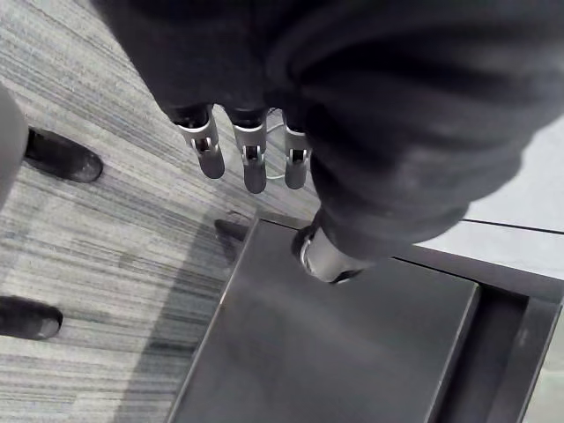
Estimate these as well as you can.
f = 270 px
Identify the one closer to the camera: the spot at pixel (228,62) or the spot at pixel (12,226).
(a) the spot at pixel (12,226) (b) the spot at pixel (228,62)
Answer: (b) the spot at pixel (228,62)
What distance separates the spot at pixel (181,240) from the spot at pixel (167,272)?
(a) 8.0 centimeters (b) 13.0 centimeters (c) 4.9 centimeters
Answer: (a) 8.0 centimeters
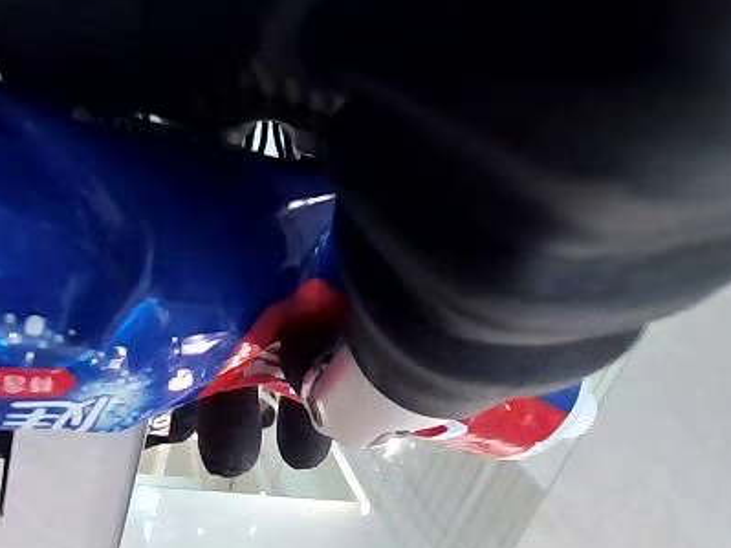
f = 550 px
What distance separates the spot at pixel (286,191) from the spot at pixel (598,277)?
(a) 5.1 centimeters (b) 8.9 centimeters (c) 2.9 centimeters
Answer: (a) 5.1 centimeters
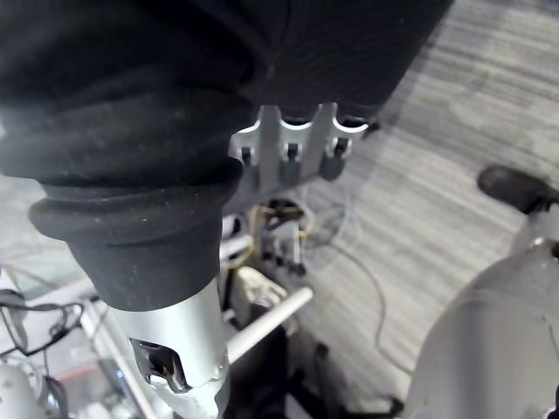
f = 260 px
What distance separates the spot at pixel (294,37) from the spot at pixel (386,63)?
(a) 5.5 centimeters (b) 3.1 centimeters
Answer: (b) 3.1 centimeters
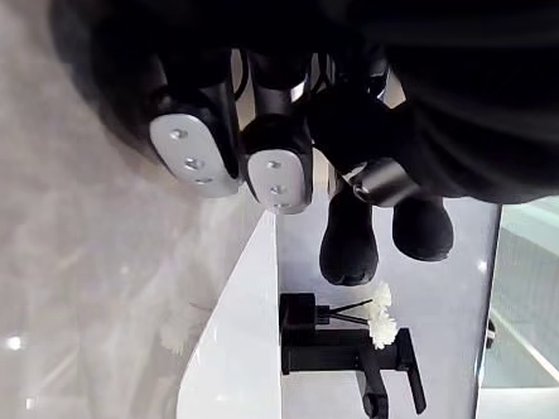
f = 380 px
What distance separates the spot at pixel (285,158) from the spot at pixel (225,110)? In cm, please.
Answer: 1.8 centimeters
